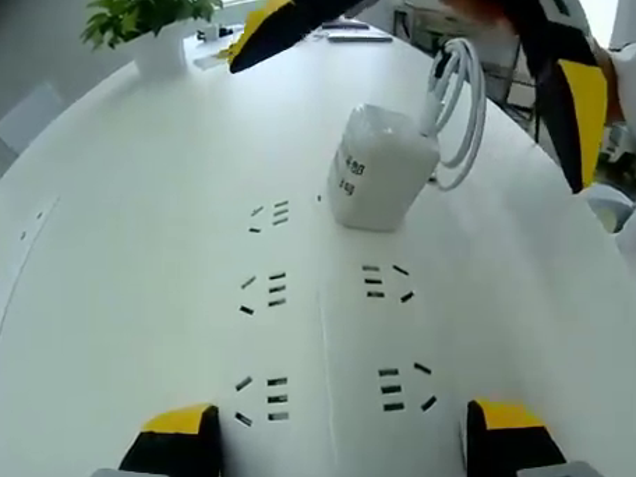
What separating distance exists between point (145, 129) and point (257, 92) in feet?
0.521

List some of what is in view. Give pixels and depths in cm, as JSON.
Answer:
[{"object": "white block charger", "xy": [375, 168], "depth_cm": 11.1}, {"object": "round white table", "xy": [87, 285], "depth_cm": 16.7}, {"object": "long white plastic power strip", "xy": [329, 382], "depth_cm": 8.6}]

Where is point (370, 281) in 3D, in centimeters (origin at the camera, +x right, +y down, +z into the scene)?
(2.1, 1.7, 11.4)

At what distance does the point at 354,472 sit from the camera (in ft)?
0.219

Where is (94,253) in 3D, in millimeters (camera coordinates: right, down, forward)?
(-181, 6, 188)

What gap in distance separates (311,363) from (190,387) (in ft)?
0.241

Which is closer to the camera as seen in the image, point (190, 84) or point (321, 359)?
point (321, 359)

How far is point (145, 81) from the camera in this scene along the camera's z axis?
56.6 cm

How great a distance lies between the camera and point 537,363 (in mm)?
111

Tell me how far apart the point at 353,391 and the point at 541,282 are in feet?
0.463

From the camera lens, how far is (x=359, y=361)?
0.299 ft

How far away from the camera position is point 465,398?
10.7 centimetres

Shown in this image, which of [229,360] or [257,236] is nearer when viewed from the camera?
[229,360]

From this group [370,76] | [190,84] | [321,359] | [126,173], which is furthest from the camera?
[190,84]

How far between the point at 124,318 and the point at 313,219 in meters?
0.129

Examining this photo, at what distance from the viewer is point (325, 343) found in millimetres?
95

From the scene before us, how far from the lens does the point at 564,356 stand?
0.359 ft

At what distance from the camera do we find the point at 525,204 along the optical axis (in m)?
0.188
